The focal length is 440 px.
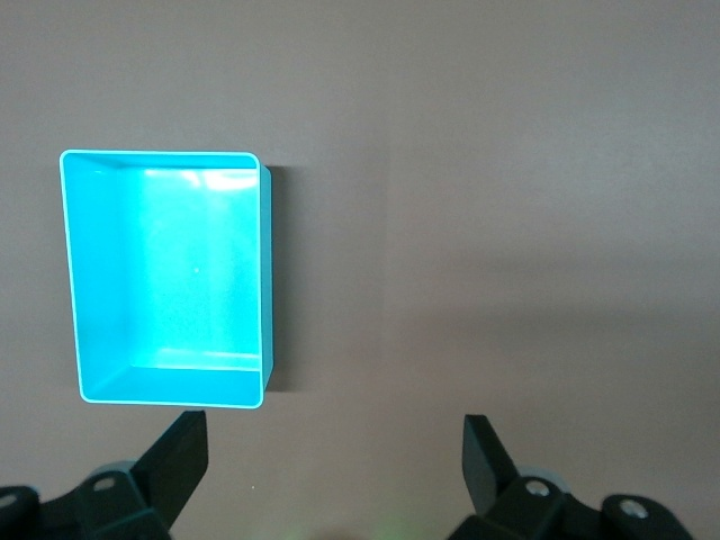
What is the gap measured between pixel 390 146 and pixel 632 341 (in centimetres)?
45.2

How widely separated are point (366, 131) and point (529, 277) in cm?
30.9

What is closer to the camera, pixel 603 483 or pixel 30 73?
pixel 30 73

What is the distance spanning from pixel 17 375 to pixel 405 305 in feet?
1.971

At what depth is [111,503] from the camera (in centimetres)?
9.7

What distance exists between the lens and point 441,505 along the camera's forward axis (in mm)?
682

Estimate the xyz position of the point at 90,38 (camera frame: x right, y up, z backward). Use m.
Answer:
(-0.369, 0.319, -0.585)

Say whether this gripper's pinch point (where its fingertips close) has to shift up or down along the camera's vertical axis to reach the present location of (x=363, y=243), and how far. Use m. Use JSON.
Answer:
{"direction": "up", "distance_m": 0.107}

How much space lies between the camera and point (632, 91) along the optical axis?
1.912 feet

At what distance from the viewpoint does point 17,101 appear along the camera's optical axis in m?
0.599

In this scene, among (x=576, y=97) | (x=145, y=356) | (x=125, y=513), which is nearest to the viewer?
(x=125, y=513)

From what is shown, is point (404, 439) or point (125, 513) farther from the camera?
point (404, 439)

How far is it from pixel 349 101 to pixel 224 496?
629 mm

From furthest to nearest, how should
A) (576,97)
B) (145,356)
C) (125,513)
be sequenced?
(145,356)
(576,97)
(125,513)

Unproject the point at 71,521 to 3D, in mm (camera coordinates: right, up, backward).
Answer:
(-66, -56, -98)

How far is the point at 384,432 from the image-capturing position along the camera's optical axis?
2.181 feet

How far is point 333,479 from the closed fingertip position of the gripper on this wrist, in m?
0.577

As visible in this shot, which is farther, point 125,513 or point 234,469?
point 234,469

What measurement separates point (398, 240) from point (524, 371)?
0.272m

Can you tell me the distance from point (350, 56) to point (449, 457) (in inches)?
23.61

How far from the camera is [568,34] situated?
22.57 inches

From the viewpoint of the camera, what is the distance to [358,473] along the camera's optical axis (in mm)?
677

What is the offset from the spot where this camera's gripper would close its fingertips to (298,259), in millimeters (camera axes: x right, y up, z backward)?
(-83, 84, -462)

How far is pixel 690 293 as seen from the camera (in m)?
0.623

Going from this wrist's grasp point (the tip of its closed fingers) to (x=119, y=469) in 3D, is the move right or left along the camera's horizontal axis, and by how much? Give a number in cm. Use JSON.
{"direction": "left", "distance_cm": 5.1}

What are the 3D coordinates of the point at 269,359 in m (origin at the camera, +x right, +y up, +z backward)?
(-0.134, -0.121, -0.622)

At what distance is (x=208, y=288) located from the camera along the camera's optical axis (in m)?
0.636
